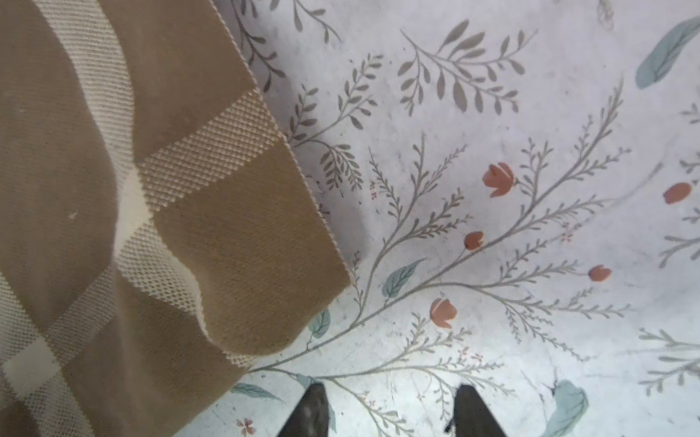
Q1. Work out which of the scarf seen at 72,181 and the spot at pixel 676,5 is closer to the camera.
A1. The spot at pixel 676,5

